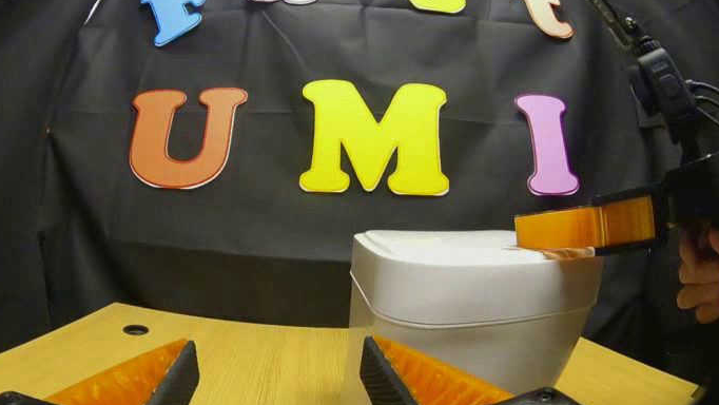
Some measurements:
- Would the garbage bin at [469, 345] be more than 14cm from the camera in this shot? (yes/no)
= yes
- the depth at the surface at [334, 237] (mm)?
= 699
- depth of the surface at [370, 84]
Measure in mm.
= 734
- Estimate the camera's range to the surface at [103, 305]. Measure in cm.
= 62.5
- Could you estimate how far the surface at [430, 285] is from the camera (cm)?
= 18.0
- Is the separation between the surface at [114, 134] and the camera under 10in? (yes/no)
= no
